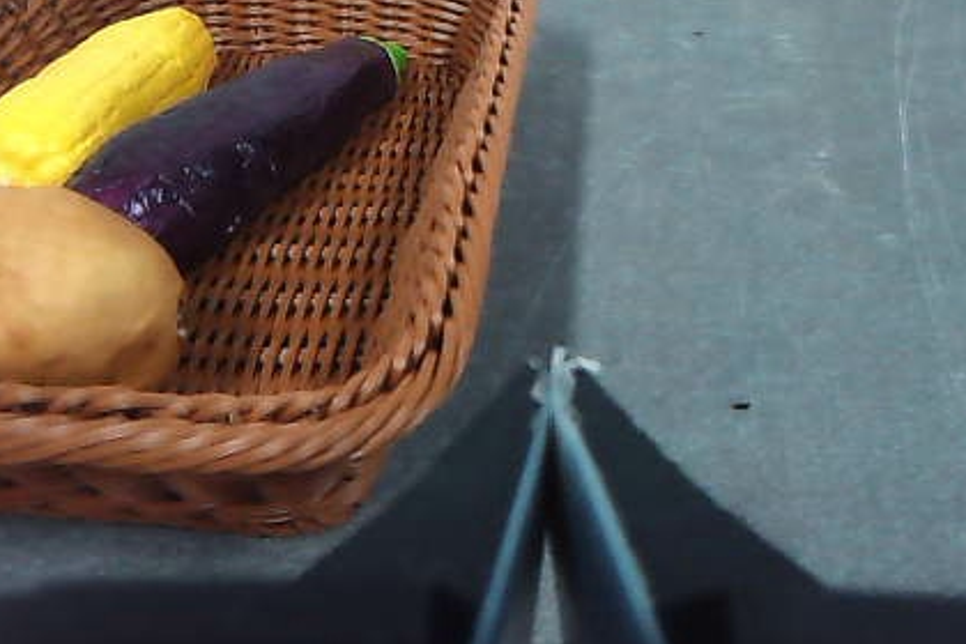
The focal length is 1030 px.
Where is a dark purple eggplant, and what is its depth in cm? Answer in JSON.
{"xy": [201, 166], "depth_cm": 29.8}
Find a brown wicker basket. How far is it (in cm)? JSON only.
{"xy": [332, 320], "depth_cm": 30.1}
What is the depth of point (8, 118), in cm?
30.2
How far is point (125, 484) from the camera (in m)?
0.227
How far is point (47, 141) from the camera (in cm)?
29.8
